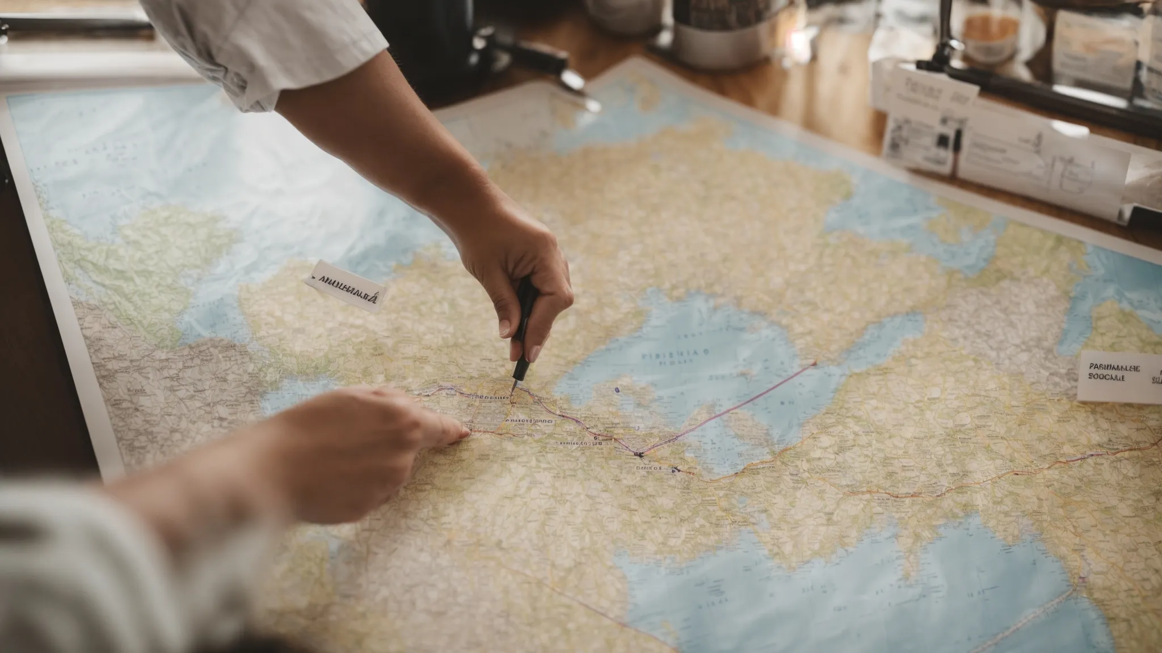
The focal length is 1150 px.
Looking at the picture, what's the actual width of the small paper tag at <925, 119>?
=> 65 millimetres
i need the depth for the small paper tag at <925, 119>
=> 975 millimetres
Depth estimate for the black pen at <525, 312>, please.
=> 807 millimetres
